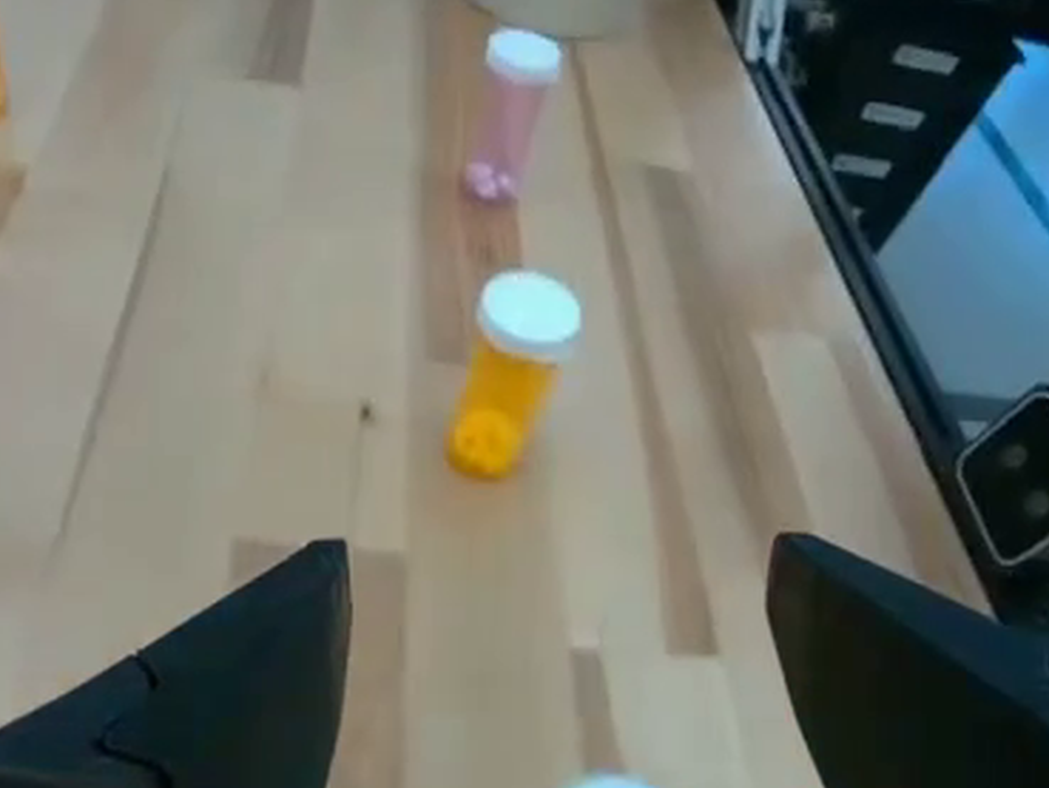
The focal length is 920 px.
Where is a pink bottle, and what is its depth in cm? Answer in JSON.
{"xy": [518, 52], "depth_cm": 32.5}
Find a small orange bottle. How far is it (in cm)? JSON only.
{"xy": [527, 300], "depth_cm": 23.9}
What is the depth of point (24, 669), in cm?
21.1
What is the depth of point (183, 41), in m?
0.394
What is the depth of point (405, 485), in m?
0.268
